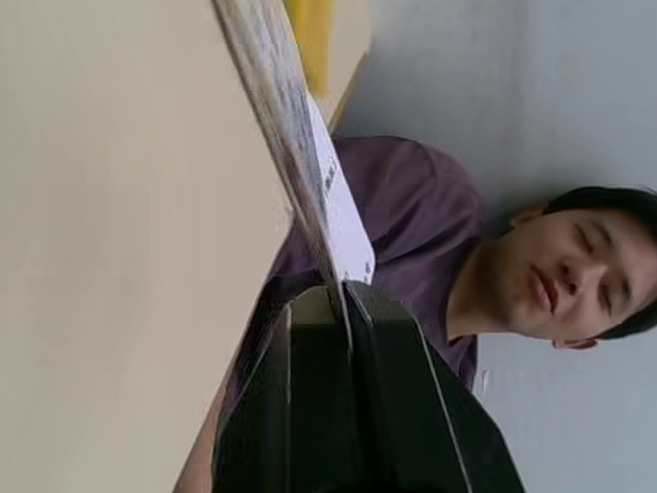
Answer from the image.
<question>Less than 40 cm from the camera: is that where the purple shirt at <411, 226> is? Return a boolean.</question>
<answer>false</answer>
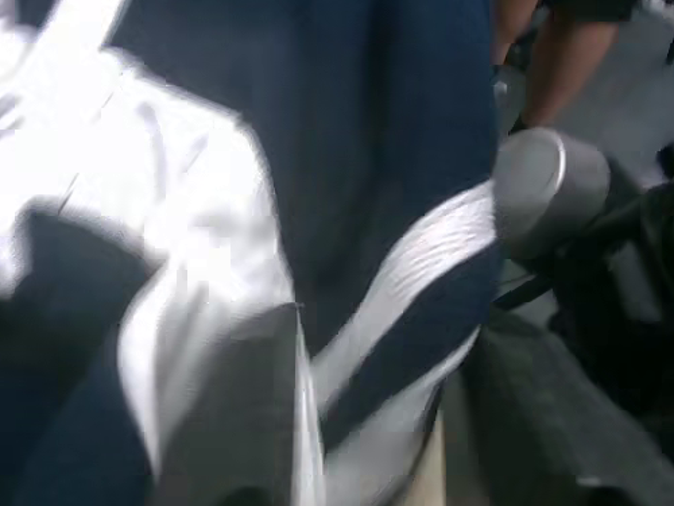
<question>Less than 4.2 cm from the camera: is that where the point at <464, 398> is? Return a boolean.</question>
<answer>false</answer>
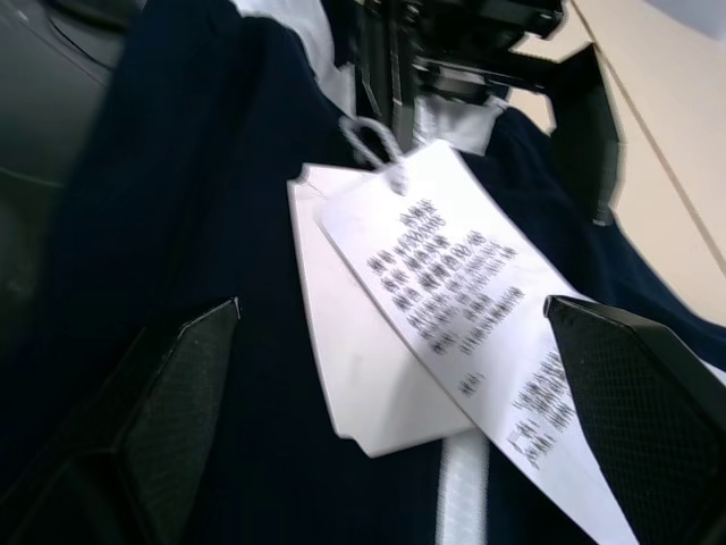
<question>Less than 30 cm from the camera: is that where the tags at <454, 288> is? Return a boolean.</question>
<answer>true</answer>
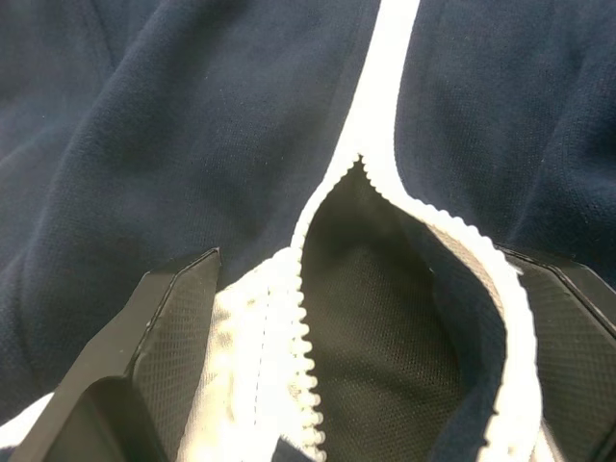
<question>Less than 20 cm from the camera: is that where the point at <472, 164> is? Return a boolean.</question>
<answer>true</answer>
